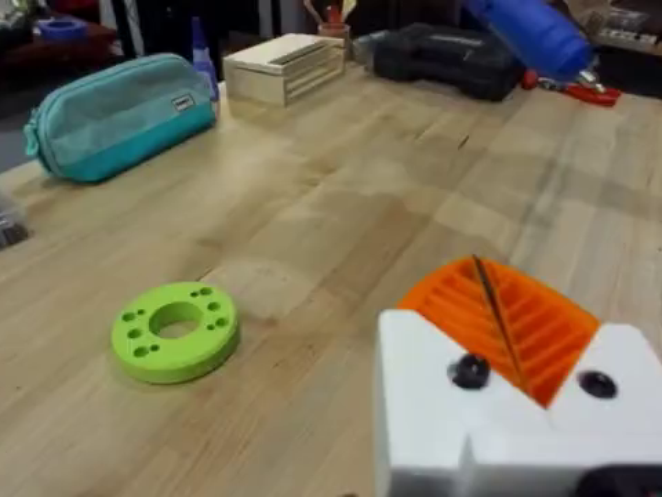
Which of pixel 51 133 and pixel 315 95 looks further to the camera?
pixel 315 95

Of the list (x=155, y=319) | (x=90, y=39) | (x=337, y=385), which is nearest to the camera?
(x=337, y=385)

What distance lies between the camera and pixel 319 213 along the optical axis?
20.74 inches

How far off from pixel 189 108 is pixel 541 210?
0.455 metres

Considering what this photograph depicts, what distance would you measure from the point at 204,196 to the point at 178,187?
3.8 cm

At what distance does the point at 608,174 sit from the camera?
0.598 m

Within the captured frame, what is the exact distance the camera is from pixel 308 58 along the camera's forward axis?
806 millimetres

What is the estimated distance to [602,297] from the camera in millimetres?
421

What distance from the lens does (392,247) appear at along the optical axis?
0.478 m

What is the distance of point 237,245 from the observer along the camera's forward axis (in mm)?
482

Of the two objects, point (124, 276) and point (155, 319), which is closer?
point (155, 319)

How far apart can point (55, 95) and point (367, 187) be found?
34.2 cm

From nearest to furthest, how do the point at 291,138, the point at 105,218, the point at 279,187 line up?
the point at 105,218
the point at 279,187
the point at 291,138

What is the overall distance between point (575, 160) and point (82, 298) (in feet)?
1.891

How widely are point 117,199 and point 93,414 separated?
27.6 cm

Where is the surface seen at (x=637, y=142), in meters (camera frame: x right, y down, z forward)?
(0.421, -0.145, 0.671)

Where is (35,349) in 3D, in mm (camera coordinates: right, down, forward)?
(-216, 74, 377)

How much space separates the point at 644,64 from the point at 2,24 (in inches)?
61.03

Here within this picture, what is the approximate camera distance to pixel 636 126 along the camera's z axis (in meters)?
0.719

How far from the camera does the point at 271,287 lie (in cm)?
43.2

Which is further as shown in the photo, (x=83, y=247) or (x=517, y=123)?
(x=517, y=123)

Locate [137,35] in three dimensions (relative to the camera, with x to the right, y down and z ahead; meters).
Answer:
(-1.027, -1.133, 2.737)

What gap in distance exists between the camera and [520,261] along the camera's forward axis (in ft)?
1.509
